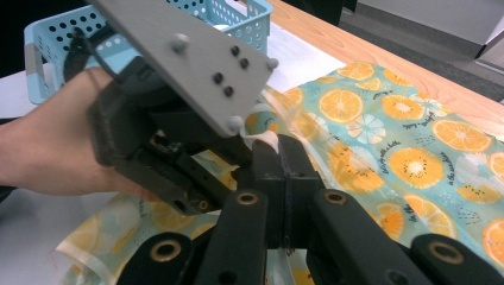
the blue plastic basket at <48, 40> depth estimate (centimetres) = 38
